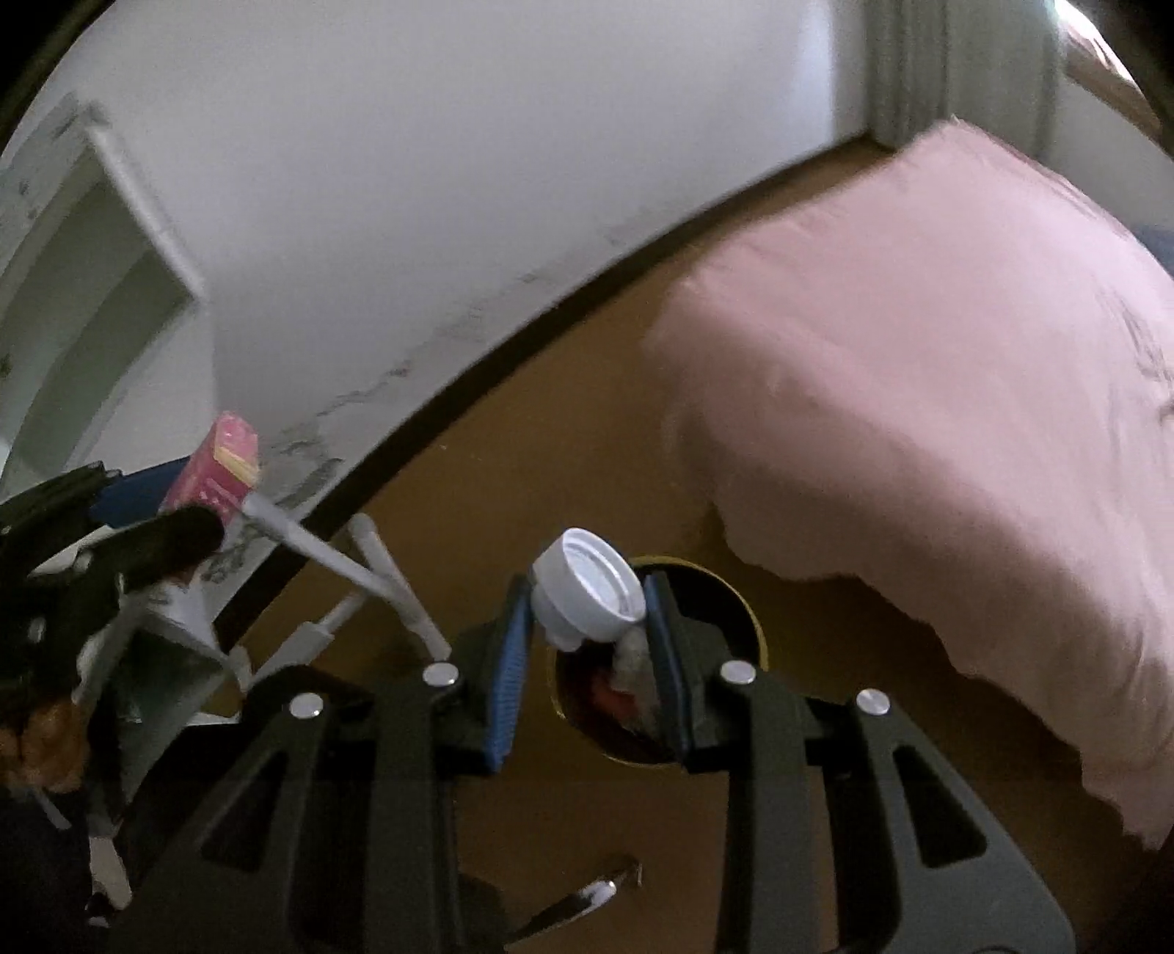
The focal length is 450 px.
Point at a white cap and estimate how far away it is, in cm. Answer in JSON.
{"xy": [588, 594], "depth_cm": 10.2}
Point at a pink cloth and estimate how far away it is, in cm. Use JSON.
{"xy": [919, 376], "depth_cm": 36.6}
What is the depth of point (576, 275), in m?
1.02
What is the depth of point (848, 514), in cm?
36.4
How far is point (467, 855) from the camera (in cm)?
54.0
